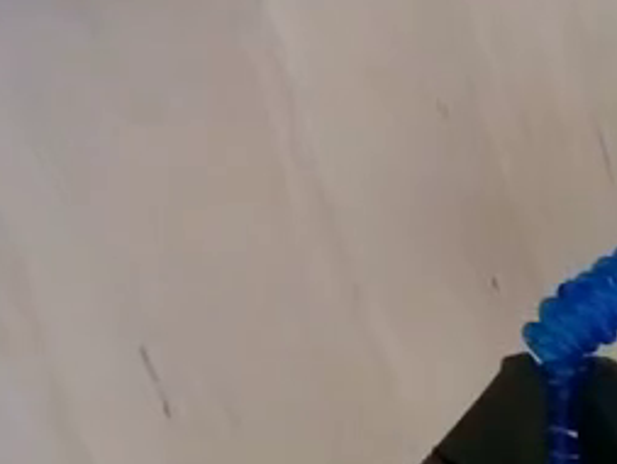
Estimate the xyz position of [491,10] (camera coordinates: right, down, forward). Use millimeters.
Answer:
(47, -57, 201)

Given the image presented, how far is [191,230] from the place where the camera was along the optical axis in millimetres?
232

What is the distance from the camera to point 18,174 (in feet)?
0.804

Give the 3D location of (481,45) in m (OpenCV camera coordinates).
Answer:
(0.045, -0.049, 0.203)

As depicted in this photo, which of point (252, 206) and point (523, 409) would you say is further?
point (252, 206)

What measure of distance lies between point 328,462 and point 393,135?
94 mm

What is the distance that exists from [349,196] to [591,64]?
7.3cm

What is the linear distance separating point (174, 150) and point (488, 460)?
6.82 inches

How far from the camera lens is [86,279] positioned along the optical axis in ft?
0.795

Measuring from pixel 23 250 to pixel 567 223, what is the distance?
0.505ft

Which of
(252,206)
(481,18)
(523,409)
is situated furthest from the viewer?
(252,206)

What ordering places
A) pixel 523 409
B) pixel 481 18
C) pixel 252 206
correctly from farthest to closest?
1. pixel 252 206
2. pixel 481 18
3. pixel 523 409

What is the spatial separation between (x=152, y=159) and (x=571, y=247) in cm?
11.7

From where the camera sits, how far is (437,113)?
20.8 cm

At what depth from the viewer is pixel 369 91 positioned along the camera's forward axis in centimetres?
21.3

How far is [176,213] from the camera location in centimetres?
23.2

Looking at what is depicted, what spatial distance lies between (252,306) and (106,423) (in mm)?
57

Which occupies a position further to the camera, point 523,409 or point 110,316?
point 110,316

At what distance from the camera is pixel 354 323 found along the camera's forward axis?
220 mm

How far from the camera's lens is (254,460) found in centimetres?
23.3

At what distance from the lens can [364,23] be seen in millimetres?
211

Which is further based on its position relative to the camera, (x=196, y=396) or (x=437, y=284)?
(x=196, y=396)

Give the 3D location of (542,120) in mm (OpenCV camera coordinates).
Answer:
(61, -29, 200)
